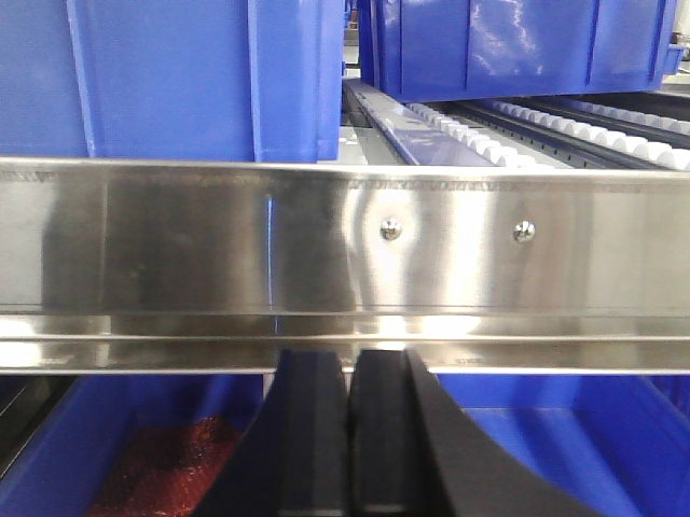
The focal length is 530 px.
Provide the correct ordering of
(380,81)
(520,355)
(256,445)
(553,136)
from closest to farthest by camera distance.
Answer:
1. (256,445)
2. (520,355)
3. (553,136)
4. (380,81)

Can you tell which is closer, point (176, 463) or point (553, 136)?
point (553, 136)

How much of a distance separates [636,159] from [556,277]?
283 millimetres

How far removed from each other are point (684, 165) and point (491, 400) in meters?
0.594

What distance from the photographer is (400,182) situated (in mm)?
226

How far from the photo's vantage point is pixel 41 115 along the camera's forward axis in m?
0.225

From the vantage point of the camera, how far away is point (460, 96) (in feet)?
2.634

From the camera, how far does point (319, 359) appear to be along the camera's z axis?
105 mm

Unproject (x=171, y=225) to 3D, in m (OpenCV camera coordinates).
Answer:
(-0.073, -0.006, 0.227)

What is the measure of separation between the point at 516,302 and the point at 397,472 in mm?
185

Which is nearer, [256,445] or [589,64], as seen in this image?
[256,445]

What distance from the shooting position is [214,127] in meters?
0.232

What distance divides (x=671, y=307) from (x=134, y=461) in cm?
77.8

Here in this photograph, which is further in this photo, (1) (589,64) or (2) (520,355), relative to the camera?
(1) (589,64)

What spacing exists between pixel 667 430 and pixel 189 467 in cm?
68.6

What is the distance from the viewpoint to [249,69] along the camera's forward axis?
225 mm

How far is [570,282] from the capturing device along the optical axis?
24.6cm

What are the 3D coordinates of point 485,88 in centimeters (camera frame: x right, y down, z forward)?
(21.5, -23.0, 80.9)

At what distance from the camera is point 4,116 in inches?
8.82

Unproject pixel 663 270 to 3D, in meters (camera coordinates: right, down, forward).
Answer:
(0.147, 0.014, 0.246)

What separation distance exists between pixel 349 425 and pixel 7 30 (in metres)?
0.217

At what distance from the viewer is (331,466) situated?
7.5 cm

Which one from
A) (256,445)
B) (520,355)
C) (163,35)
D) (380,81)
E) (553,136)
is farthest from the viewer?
(380,81)
